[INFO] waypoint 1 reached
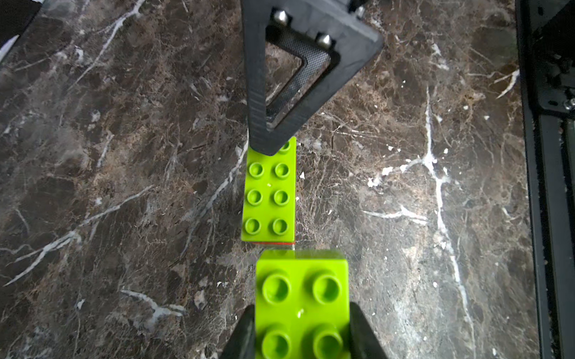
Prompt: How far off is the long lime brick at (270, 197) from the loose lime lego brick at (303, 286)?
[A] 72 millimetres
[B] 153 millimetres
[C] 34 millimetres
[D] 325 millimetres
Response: [A]

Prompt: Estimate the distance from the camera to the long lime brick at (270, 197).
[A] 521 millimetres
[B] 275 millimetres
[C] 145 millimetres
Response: [C]

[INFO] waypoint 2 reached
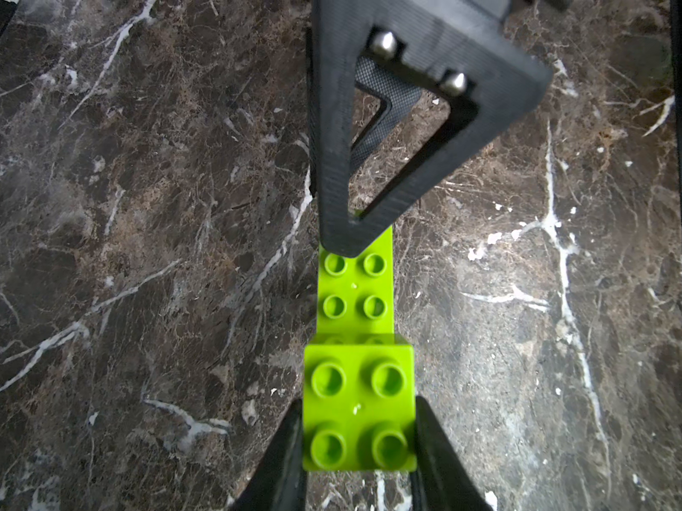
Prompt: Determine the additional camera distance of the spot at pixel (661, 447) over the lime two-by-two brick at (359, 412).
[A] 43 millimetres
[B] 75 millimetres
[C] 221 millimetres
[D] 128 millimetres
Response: [D]

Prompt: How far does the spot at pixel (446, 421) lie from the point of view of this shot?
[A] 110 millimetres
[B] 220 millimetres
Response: [B]

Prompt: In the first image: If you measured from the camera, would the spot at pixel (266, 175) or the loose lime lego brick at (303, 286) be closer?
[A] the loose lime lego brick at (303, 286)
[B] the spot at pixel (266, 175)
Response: [A]

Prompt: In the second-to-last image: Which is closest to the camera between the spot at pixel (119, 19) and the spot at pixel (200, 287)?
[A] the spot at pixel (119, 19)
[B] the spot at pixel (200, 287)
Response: [B]

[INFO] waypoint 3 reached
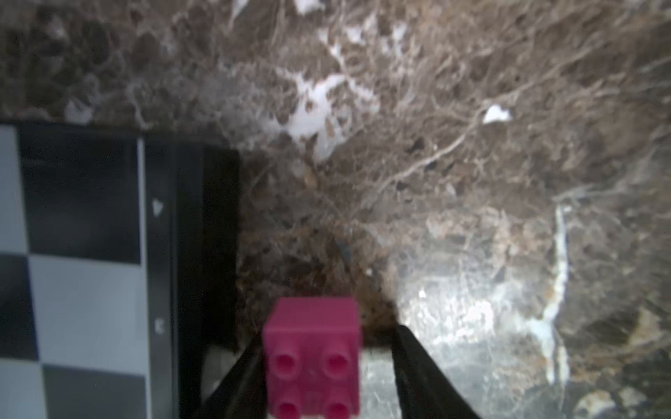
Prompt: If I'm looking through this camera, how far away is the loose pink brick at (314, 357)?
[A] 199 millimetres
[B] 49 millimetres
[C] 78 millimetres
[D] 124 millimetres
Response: [C]

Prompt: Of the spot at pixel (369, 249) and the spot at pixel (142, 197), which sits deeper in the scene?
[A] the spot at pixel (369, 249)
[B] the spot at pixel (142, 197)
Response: [A]

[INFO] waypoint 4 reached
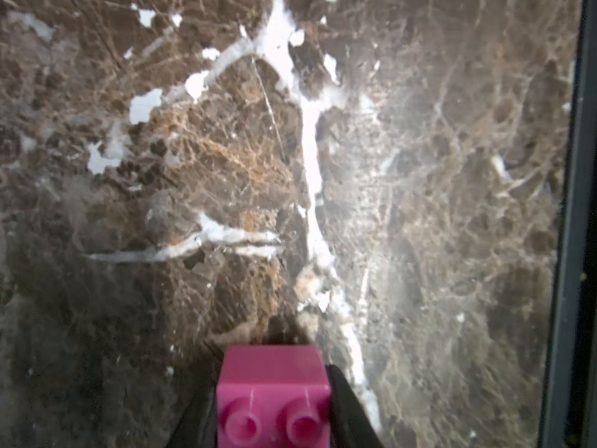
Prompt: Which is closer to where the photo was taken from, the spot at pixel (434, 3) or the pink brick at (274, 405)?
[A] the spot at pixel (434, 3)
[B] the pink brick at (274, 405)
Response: [B]

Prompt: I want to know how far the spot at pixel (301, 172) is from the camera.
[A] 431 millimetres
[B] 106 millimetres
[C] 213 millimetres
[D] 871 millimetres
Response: [B]

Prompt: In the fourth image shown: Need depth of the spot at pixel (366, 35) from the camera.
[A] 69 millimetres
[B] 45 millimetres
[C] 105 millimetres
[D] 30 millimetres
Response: [C]

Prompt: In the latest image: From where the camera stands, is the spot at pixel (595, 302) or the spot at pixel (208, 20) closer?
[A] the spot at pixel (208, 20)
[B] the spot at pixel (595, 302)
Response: [A]

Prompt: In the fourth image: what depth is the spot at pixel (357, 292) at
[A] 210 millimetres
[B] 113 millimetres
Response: [B]

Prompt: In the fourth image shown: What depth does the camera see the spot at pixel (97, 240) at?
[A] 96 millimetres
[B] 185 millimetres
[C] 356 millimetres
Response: [A]

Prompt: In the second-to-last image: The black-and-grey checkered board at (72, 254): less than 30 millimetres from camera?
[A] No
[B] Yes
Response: [A]

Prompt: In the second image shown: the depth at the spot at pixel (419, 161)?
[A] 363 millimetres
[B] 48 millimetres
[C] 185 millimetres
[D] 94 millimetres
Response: [D]

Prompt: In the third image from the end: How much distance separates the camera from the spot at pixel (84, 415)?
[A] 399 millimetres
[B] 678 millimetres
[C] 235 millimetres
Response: [C]

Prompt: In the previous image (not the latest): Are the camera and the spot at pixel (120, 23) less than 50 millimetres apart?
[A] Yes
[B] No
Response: [B]

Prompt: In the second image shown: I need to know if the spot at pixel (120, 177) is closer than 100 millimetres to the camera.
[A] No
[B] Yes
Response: [A]

